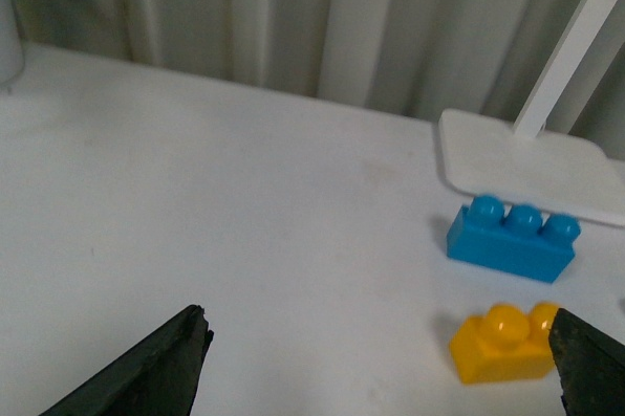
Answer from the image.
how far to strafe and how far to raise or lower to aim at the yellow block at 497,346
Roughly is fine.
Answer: The offset is 87 millimeters right and 110 millimeters down.
